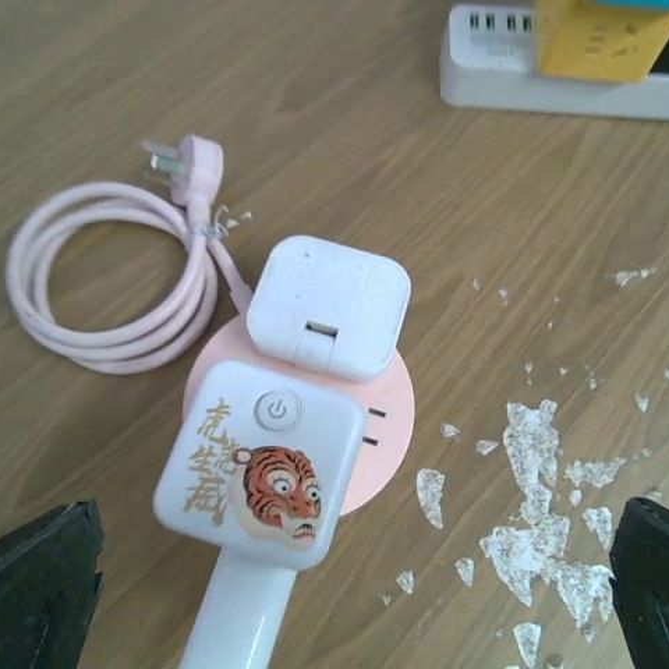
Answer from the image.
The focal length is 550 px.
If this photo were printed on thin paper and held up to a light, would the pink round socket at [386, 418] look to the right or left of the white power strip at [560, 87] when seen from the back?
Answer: right
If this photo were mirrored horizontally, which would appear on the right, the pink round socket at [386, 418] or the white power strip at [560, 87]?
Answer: the pink round socket
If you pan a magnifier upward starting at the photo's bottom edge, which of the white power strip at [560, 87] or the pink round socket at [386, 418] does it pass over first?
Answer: the pink round socket
